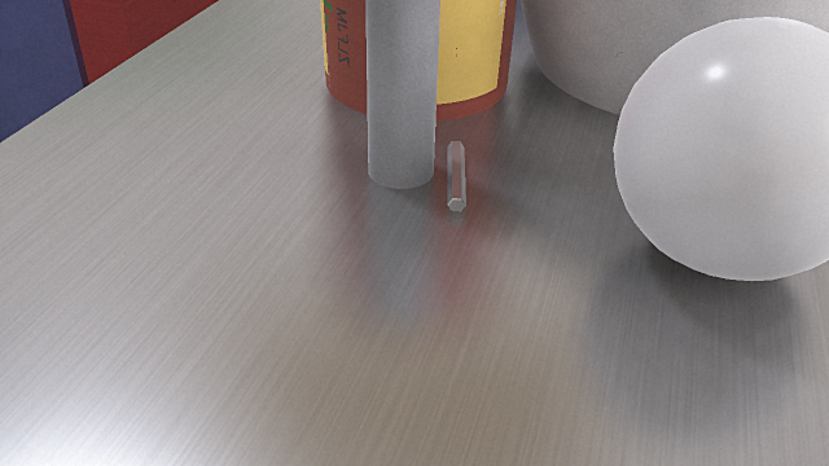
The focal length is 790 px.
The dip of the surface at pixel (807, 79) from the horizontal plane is 36 deg.
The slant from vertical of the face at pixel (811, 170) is 27 deg.
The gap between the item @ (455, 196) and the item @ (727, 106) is 4.5 centimetres.
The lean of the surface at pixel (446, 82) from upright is 1 deg.
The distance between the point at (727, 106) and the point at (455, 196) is 8.5 centimetres.
